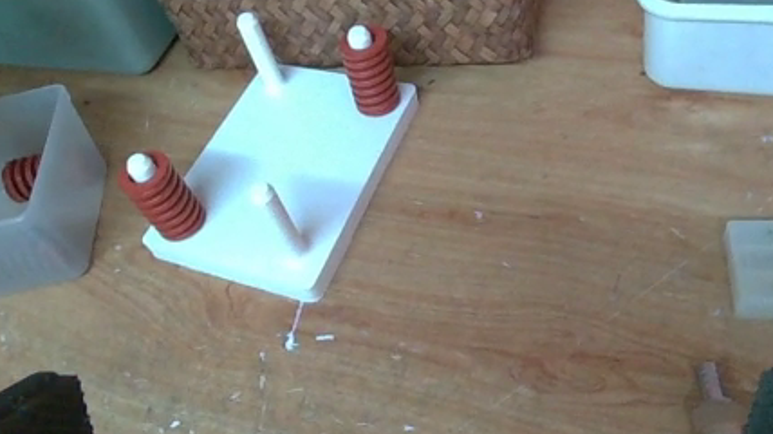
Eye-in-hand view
How far ahead, along the approach direction, is the small red spring located at (167,201) from the gripper fingers?
About 269 mm.

Camera view: the small red spring located at (167,201) left or right of the gripper?
Left.

